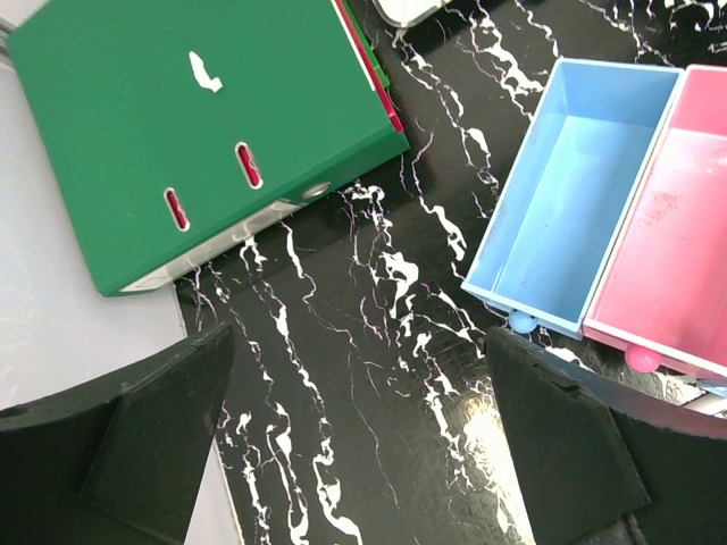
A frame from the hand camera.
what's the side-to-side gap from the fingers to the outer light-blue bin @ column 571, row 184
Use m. Right by 0.160 metres
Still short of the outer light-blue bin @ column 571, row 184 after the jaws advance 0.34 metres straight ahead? No
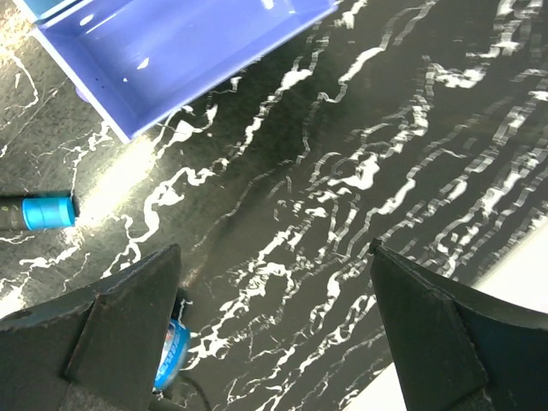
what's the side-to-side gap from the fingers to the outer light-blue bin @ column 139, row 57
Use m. Left by 0.106 metres
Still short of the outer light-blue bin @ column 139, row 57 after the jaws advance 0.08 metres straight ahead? Yes
